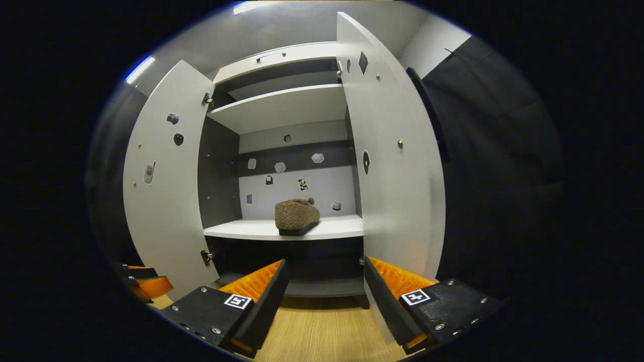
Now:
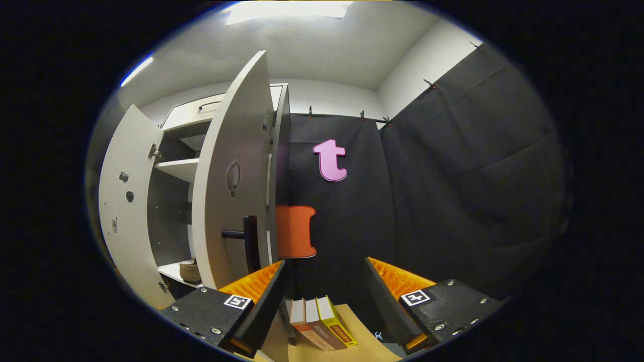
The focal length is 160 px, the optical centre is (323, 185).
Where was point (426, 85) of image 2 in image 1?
[448, 53]
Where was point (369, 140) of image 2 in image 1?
hidden
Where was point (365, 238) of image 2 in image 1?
hidden
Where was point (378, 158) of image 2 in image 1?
hidden
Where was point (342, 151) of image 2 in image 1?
hidden
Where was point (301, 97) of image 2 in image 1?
hidden
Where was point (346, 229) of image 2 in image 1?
hidden
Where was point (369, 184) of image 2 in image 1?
hidden
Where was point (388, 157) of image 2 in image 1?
[427, 109]
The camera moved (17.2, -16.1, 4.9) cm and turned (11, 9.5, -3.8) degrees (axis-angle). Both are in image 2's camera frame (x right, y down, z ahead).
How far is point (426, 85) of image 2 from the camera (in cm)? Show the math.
Match in image 1: (448, 53)
Lens distortion: too large to triangulate
Depth by eye: about 89.8 cm
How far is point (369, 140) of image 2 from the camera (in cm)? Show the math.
Match in image 1: hidden, so can't triangulate
Depth by eye: about 96.3 cm
